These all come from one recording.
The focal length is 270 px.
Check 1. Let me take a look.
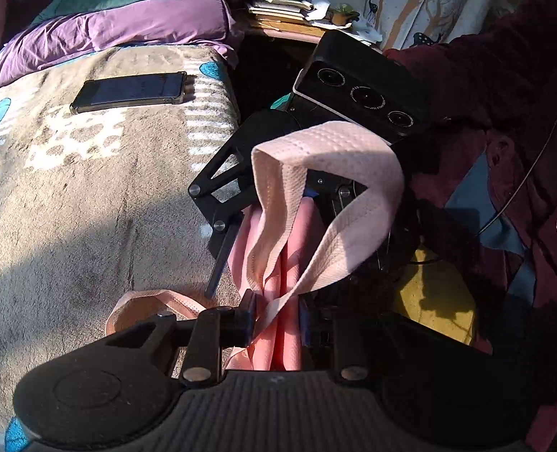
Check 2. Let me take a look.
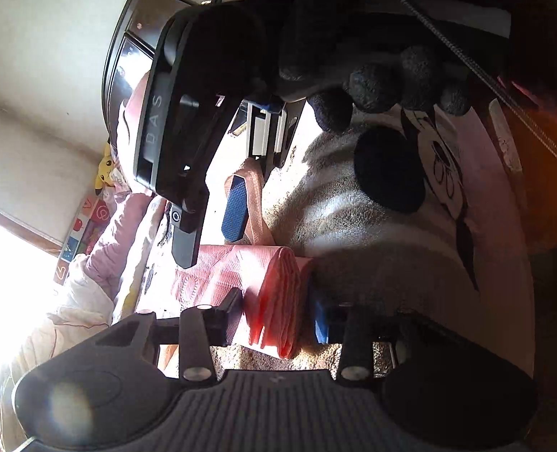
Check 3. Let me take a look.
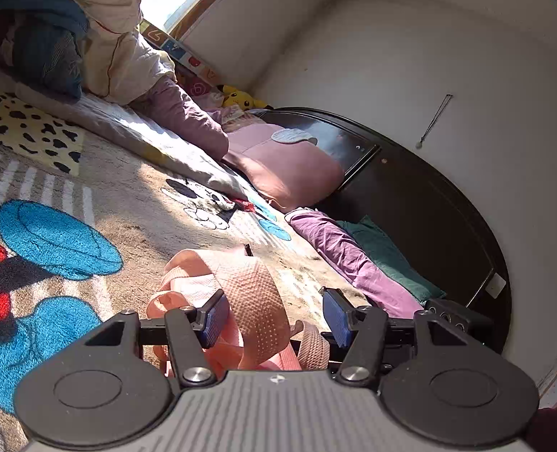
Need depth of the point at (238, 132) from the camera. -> 116.6 centimetres
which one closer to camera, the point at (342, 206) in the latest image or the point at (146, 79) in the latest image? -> The point at (146, 79) in the latest image
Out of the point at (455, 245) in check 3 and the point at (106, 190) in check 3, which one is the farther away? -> The point at (455, 245) in check 3
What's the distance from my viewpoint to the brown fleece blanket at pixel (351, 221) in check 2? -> 13.9 centimetres
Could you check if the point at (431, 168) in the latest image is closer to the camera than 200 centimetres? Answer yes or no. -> Yes
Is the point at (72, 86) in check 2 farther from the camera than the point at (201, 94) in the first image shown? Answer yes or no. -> Yes
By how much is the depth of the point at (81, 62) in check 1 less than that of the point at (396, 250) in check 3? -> 57.7 centimetres
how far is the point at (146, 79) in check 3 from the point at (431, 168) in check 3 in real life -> 118.6 centimetres
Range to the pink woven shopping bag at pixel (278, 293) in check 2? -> 13.1 centimetres
